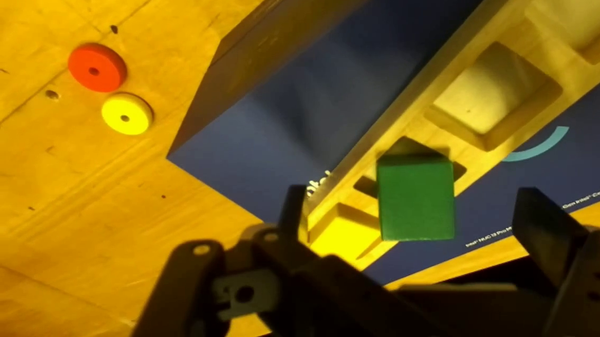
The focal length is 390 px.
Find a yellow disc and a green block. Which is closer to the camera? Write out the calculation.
Yellow disc: at (127, 113), depth ≈ 31.2 cm
Green block: at (415, 201), depth ≈ 16.5 cm
Depths: 16.5 < 31.2
Closer to the camera: green block
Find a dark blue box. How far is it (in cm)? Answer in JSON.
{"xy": [312, 88], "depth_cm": 16.1}
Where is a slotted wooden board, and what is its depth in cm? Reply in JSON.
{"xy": [560, 57], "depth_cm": 13.3}
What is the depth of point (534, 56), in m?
0.134
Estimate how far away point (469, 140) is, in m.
0.165
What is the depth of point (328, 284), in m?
0.087
